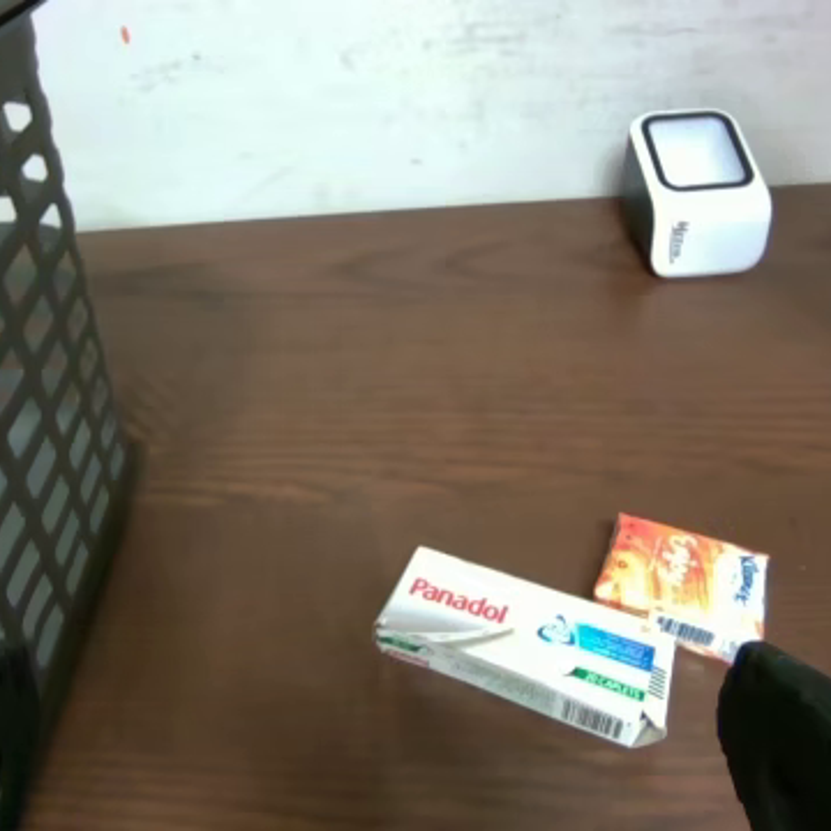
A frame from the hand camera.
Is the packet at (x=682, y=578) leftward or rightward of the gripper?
right
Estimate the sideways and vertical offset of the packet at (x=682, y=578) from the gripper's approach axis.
right: 143 mm; down: 150 mm
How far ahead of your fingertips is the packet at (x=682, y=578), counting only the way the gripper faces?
210 mm
